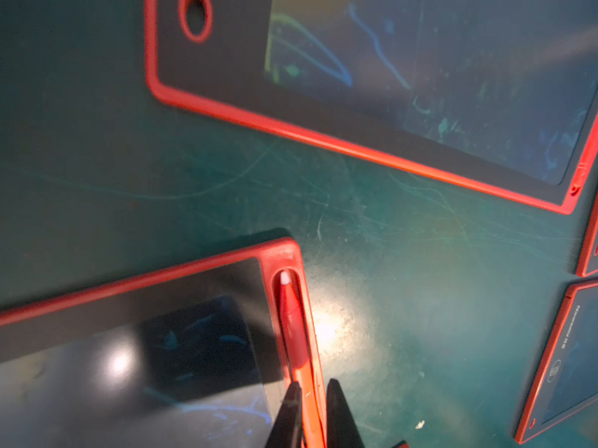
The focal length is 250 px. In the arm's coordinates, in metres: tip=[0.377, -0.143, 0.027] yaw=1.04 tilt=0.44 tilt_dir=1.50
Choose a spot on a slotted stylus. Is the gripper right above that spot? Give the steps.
Slotted stylus: at (292, 322)
Spot straight below the gripper: (305, 368)
Offset right in the image ≈ -0.005 m
Offset up in the image ≈ 0.021 m
Image right, in the arm's axes = (cos(yaw), sin(yaw)) = (cos(1.04), sin(1.04)) = (0.506, 0.862)
Image up, in the arm's axes = (-sin(yaw), cos(yaw)) = (-0.862, 0.506)
Move = offset right * image right + offset up * image up = -0.005 * (0.506, 0.862) + 0.021 * (-0.862, 0.506) = (-0.021, 0.006) m
Target = tip + move = (0.377, -0.143) + (-0.021, 0.006) = (0.356, -0.137) m
Distance to move = sqrt((-0.021)^2 + 0.006^2) = 0.022 m
Lined up (within 0.02 m)? 0.022 >= 0.02, so no
